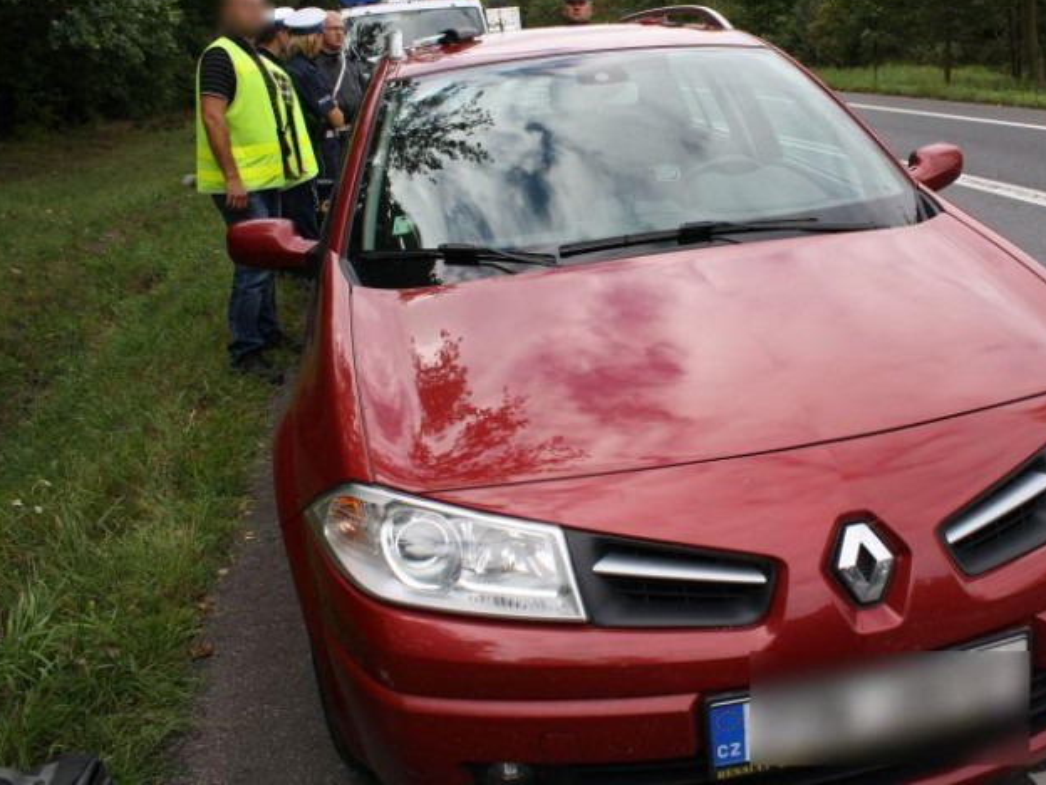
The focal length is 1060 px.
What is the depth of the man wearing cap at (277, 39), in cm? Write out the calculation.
Edge pixels: (288, 6), (279, 65)
Physical size ~ 34.7 cm
Apparent size = sqrt((288 - 279)**2 + (65 - 6)**2) = 60 px
Distance = focal length * physical size / apparent size = 1060 * 34.7 / 60 = 613.0 cm
